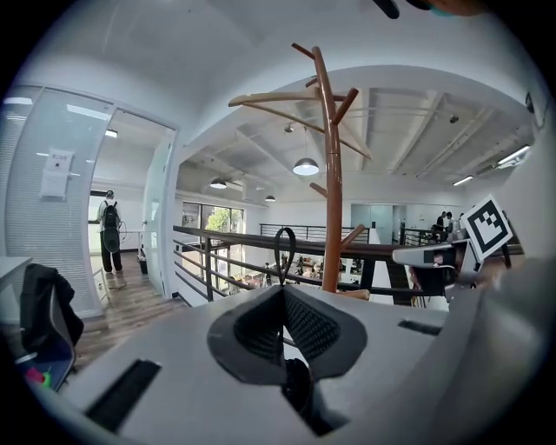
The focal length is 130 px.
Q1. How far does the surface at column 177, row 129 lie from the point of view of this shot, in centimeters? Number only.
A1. 133.6

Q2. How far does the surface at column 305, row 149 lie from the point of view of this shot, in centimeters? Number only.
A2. 385.2

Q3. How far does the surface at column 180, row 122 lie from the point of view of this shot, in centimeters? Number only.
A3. 132.8

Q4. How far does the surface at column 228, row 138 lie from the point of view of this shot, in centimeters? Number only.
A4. 306.4

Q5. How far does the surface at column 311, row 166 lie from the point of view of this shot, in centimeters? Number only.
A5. 236.1

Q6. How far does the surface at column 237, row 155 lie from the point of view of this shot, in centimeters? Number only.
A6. 389.9

